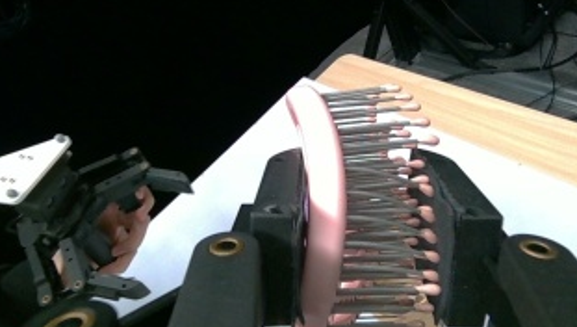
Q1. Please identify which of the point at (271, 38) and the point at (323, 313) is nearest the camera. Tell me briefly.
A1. The point at (323, 313).

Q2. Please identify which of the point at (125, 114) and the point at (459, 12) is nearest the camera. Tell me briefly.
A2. The point at (125, 114).

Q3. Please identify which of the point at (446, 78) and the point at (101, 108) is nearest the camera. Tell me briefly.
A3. The point at (101, 108).

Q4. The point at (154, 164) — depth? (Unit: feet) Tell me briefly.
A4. It's roughly 4.1 ft from the lens.

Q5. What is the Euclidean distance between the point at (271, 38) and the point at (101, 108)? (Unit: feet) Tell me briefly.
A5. roughly 1.9 ft

